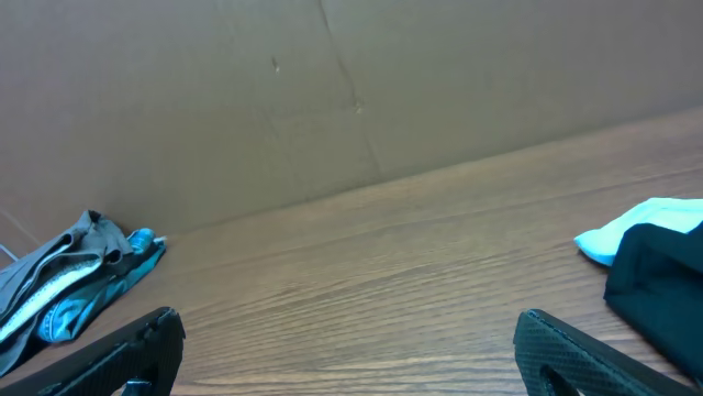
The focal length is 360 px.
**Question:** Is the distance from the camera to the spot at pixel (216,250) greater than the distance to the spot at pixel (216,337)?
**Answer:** yes

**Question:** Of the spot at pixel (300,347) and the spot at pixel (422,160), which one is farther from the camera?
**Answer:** the spot at pixel (422,160)

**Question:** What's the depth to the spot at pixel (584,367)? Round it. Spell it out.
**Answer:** seven centimetres

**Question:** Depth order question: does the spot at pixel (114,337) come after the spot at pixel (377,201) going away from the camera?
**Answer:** no

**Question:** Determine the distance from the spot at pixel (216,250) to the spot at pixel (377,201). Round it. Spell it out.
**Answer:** twenty-nine centimetres

